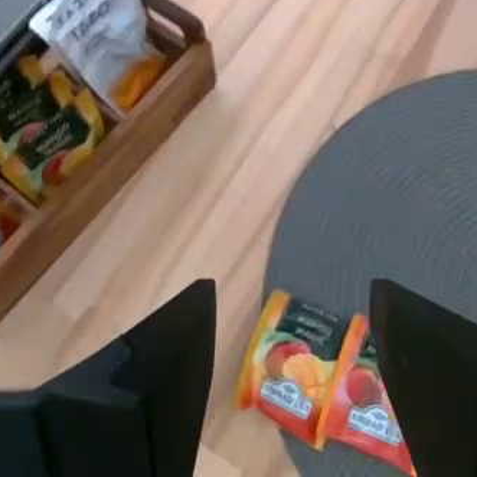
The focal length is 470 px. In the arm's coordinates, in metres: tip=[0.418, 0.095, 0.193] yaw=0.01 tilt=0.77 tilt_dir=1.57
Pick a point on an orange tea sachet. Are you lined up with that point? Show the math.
Orange tea sachet: at (293, 353)
Where the gripper would land if lowered straight down: (269, 379)
Offset right in the picture ≈ 0.015 m
Offset up in the picture ≈ 0.015 m
Picture right, in the arm's axes = (cos(yaw), sin(yaw)) = (cos(0.01), sin(0.01)) = (1.000, 0.010)
Picture up, in the arm's axes = (-sin(yaw), cos(yaw)) = (-0.010, 1.000)
Move = offset right · picture right + offset up · picture up = 0.015 · (1.000, 0.010) + 0.015 · (-0.010, 1.000) = (0.015, 0.015) m
Target = tip + move = (0.418, 0.095) + (0.015, 0.015) = (0.433, 0.110) m
Distance to move = √(0.015² + 0.015²) = 0.021 m
Lined up (within 0.02 m)? 0.021 ≥ 0.02, so no
